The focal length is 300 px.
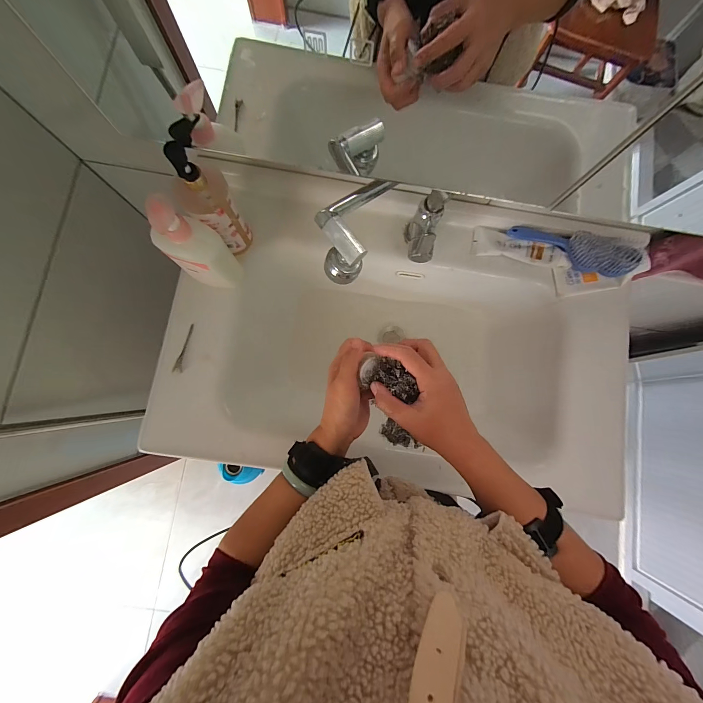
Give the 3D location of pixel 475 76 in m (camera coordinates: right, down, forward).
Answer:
(0.169, -0.375, 0.407)

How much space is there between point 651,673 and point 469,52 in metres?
0.620

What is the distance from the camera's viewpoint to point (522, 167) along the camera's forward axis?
0.663 m

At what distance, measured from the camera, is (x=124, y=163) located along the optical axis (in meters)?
0.670

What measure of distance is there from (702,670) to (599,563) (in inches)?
88.06

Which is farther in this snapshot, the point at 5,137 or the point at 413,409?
the point at 5,137

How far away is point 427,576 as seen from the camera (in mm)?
217

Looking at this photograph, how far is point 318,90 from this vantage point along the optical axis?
1.926 feet

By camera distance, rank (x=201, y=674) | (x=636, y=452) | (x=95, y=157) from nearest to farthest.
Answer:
(x=201, y=674) < (x=95, y=157) < (x=636, y=452)

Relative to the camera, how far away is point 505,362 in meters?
0.607

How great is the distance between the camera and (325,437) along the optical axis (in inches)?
13.56

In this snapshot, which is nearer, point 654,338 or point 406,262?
point 406,262

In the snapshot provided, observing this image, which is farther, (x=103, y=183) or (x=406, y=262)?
(x=103, y=183)

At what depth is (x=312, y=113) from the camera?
0.585 meters

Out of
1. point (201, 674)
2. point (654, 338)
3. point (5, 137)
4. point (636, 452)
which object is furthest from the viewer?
point (636, 452)

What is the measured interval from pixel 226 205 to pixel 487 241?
44.4 cm

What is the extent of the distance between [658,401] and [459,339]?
1321 mm

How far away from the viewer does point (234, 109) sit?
55.9cm

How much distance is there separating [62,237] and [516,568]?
33.75 inches

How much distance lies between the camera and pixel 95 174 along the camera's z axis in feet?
2.026

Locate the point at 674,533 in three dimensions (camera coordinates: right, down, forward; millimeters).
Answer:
(1305, 734, 1206)

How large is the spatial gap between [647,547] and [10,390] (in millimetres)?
2132

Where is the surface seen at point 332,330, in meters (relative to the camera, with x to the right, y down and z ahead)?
(-0.043, -0.046, 0.662)
